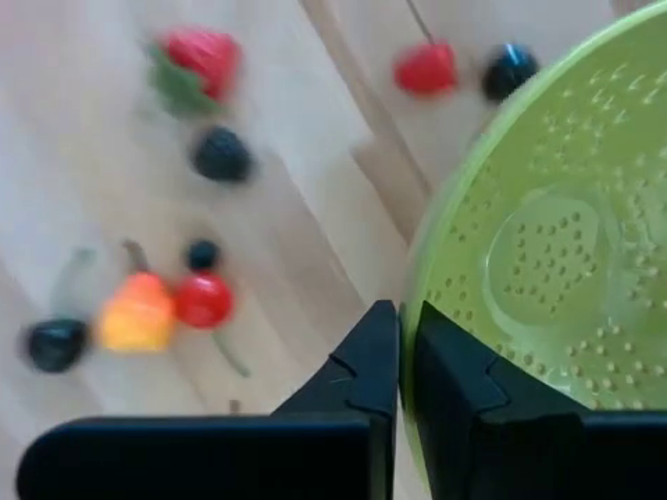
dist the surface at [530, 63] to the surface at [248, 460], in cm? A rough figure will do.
21 cm
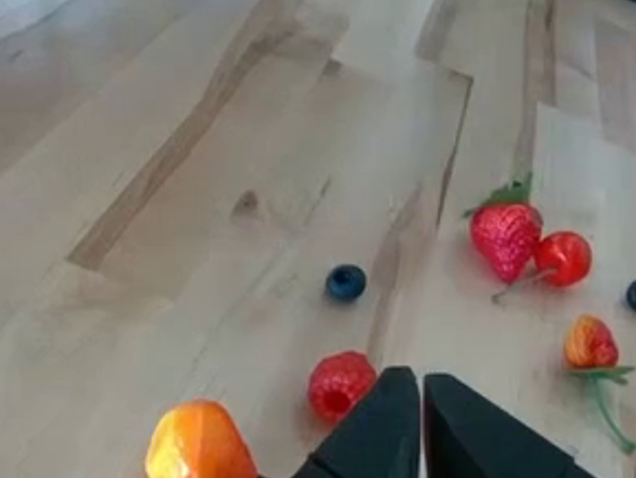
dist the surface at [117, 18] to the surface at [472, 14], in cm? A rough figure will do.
25 cm
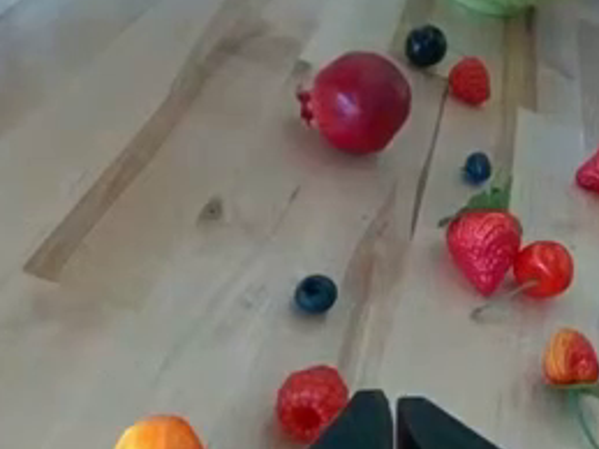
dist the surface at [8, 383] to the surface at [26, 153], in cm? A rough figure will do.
12 cm
